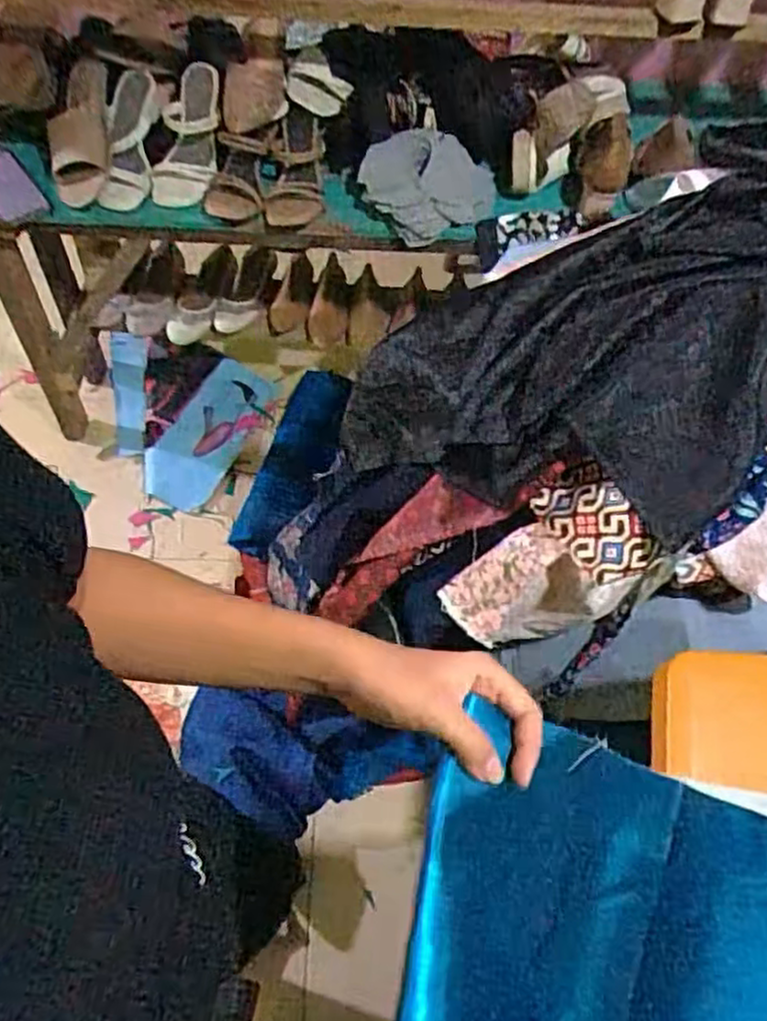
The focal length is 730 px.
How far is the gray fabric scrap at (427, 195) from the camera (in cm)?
110.1
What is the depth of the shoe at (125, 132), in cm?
115.3
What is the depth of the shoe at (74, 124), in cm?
110.0
